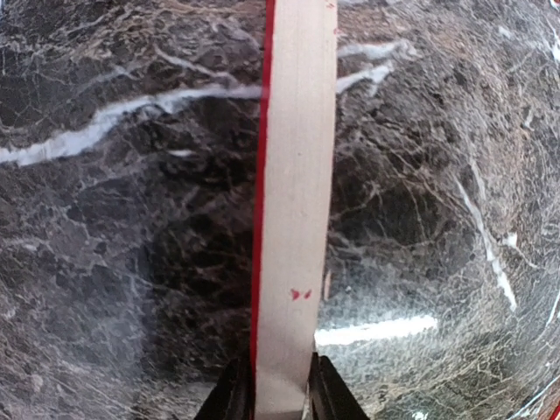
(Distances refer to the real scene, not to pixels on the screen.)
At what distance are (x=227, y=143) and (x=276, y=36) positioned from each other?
3.2cm

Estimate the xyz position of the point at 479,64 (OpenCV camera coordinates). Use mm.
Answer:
(81, -58, 89)

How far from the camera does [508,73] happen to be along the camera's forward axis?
0.091 m

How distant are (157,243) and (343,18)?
9.0 centimetres

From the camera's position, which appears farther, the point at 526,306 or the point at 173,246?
the point at 526,306

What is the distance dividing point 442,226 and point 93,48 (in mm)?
131

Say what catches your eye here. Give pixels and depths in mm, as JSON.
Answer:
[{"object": "bar", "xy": [293, 175], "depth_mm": 72}]

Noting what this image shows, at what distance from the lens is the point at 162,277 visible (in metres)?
0.086

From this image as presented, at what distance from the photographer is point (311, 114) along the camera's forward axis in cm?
7.1

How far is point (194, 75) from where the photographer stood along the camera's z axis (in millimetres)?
77

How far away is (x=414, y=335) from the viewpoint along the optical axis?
0.103m

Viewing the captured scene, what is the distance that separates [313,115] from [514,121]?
0.319ft

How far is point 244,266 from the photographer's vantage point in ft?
0.291

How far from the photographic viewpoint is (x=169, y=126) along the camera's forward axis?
0.259 ft

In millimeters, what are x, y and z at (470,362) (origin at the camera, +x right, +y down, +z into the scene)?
(98, 75, 113)

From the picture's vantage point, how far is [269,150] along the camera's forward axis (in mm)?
71

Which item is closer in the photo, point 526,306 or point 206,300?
point 206,300
